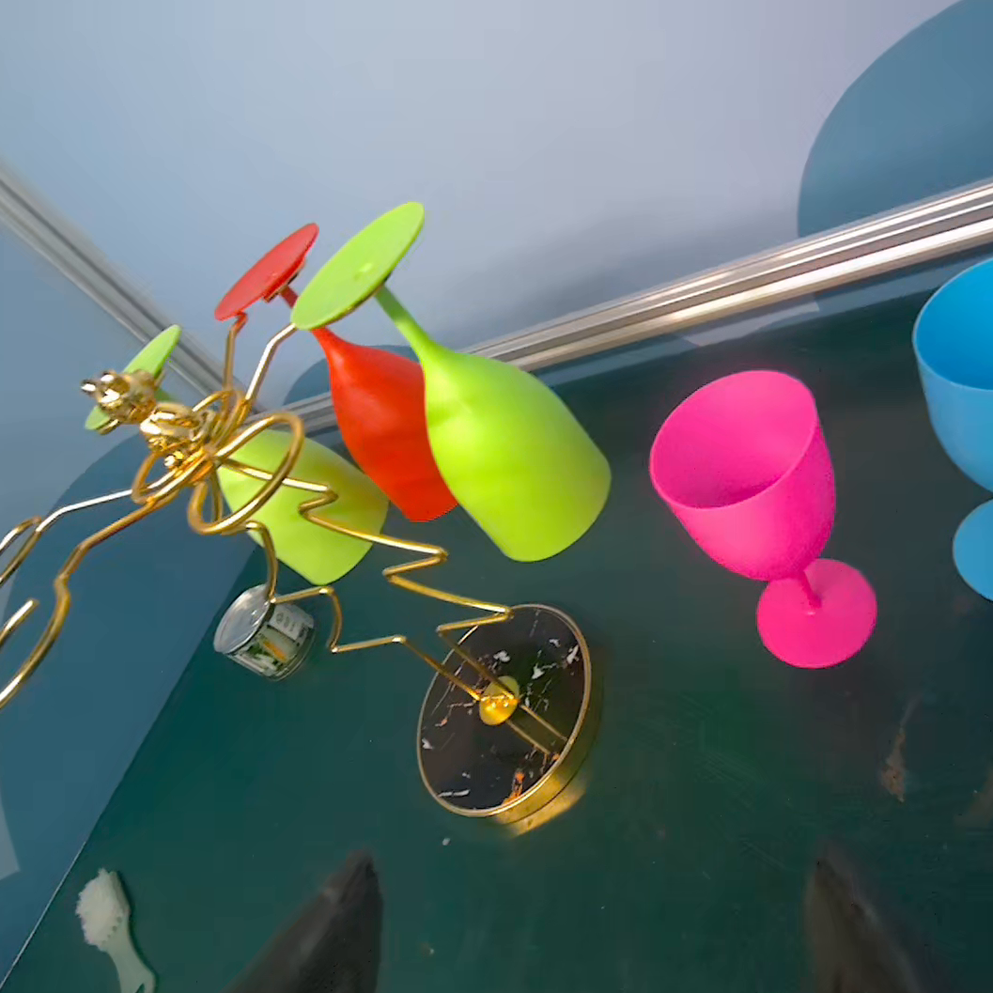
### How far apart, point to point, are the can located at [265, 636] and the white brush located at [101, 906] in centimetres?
It comes to 26.1 cm.

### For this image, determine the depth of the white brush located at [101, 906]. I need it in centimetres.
I'd estimate 58.6 cm.

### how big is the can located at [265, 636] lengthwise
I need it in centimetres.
Best guess, 9.9 cm.

